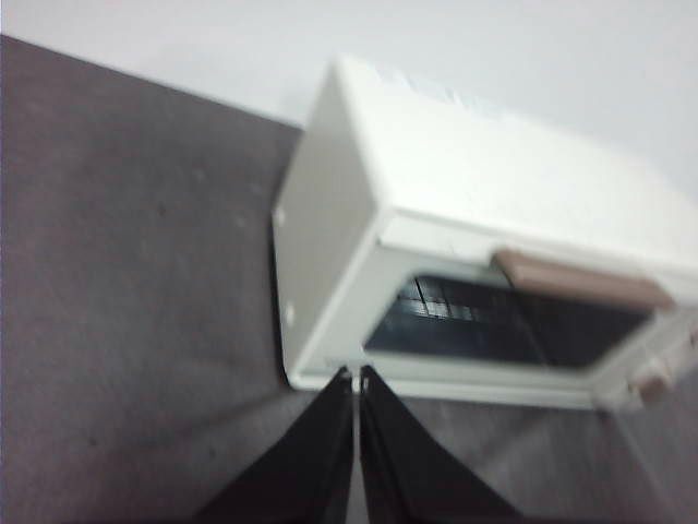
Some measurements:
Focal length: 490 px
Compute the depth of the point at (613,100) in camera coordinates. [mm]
779mm

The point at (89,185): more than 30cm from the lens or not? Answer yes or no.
yes

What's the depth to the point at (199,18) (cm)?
63.4cm

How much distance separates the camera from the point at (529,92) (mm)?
745mm

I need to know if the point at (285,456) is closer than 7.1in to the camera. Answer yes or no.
yes

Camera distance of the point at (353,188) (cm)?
30.0cm

